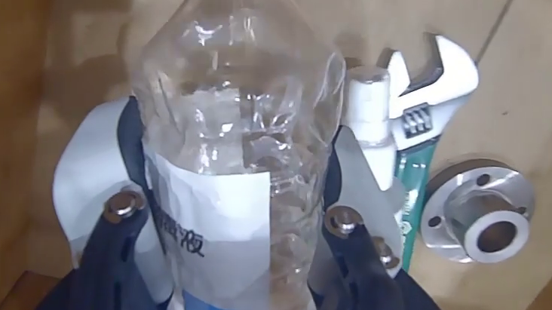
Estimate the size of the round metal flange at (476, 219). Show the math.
Actual size ≈ 5.1 cm
Endpoints: (469, 262), (487, 159)
Size in the image = √((487 - 469)² + (262 - 159)²) = 105 px
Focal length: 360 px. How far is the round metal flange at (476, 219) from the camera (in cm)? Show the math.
Distance = focal length · actual size / size in the image = 360 · 5.1 / 105 = 17.5 cm
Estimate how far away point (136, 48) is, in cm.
15.7
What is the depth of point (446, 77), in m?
0.156
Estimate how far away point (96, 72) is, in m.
0.161
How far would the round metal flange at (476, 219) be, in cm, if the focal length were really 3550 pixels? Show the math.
Distance = focal length · actual size / size in the image = 3550 · 5.1 / 105 = 172.4 cm
